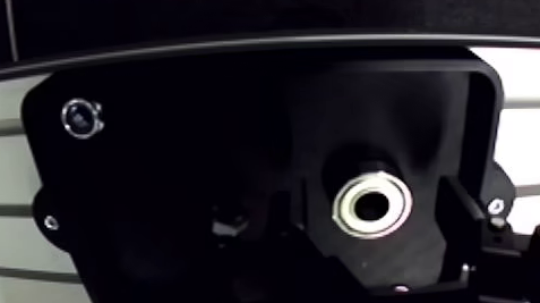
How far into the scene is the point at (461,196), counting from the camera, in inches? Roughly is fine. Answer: around 6 inches
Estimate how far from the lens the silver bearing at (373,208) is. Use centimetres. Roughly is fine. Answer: around 18 centimetres
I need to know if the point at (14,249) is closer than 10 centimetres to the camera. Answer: no
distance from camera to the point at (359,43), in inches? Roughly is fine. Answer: around 7 inches
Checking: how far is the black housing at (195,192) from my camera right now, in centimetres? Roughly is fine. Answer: around 19 centimetres
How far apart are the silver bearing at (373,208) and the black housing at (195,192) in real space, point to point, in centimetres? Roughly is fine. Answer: around 8 centimetres
